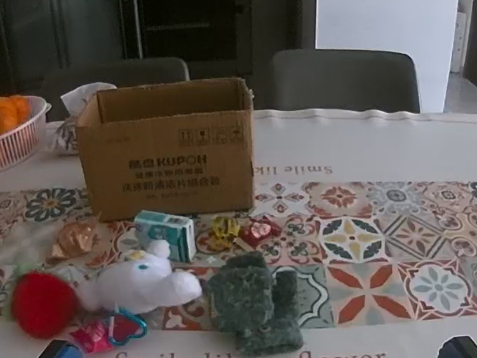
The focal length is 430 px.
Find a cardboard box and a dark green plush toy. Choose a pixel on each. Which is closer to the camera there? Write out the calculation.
Cardboard box: at (172, 147), depth ≈ 54.9 cm
Dark green plush toy: at (254, 305), depth ≈ 43.5 cm
Comparison: 43.5 < 54.9
Answer: dark green plush toy
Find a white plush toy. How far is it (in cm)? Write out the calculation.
Pixel: (141, 283)
Opposite edges: (123, 262), (150, 311)
Size in pixels = √((150 − 123)² + (311 − 262)²) = 56 px
True size ≈ 5.7 cm
Depth = focal length × true size ÷ size in pixels = 430 × 5.7 ÷ 56 = 43.8 cm
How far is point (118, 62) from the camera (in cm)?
91.6
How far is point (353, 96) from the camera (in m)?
0.973
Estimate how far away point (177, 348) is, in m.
0.431
